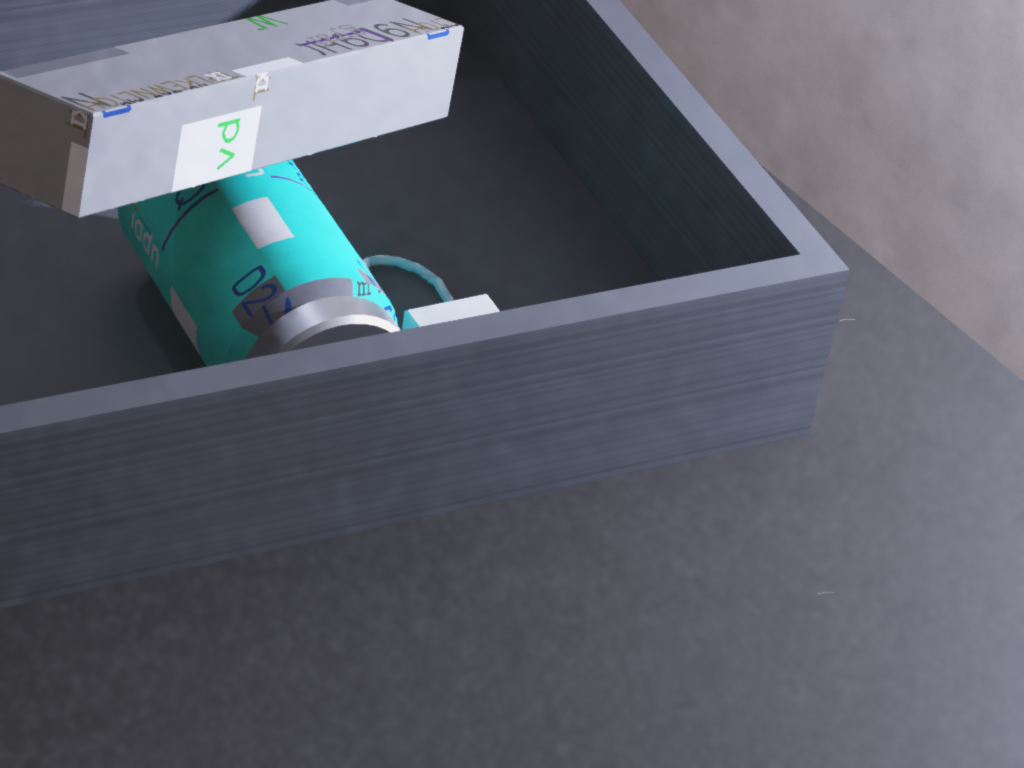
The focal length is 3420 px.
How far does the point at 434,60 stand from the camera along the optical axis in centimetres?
124.5

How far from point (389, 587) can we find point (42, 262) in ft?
0.666

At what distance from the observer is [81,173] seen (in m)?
1.094

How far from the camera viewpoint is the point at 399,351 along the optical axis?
1.118 metres

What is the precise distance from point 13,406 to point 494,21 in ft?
1.231

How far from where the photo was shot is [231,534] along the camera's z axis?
1133 mm

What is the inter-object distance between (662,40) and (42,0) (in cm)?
67.6

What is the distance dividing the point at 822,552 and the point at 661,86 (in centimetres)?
19.3

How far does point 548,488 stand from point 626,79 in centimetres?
18.1

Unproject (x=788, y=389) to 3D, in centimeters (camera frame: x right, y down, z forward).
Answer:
(9.8, 0.2, 121.3)

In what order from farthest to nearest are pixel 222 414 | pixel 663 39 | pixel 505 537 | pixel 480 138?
1. pixel 663 39
2. pixel 480 138
3. pixel 505 537
4. pixel 222 414

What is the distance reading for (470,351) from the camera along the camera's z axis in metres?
1.129

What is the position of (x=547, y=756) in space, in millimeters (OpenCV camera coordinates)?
(11, 119, 1088)

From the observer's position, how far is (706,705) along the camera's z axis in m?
1.116

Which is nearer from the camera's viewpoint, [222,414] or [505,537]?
[222,414]

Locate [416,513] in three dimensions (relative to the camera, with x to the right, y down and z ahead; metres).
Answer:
(-0.033, 0.044, 1.167)

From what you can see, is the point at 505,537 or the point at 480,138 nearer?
the point at 505,537

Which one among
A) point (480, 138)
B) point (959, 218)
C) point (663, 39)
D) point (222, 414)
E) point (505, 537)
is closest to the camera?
point (222, 414)

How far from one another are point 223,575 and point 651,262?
0.800ft

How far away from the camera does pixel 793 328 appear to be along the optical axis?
1.194 metres

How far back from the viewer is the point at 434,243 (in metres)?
1.289

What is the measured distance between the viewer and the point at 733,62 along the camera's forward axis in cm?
189.8

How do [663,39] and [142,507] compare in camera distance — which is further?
[663,39]
